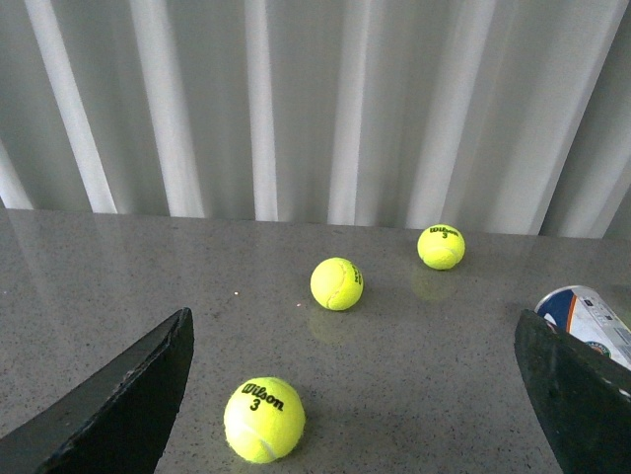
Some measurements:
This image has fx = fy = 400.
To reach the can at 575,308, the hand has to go right.
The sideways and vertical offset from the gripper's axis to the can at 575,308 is 22.8 centimeters to the right and 15.9 centimeters down.
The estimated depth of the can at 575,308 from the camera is 35.4 centimeters.
